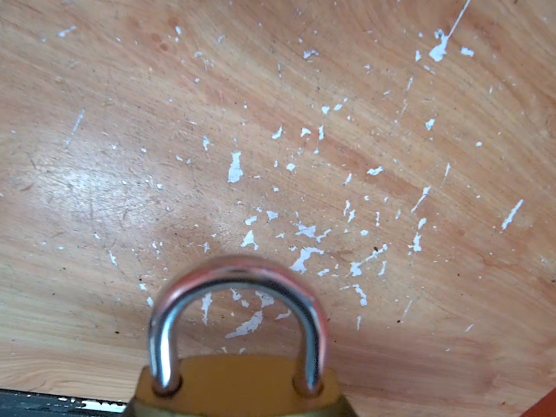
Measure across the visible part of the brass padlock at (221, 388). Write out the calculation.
Real size: about 4.8 cm
Endpoints: (139, 382), (339, 398)
Size in pixels = sqrt((339 - 139)^2 + (398 - 382)^2) = 201 px
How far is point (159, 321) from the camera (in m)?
0.076
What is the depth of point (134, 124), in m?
0.188
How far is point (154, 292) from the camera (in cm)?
25.1
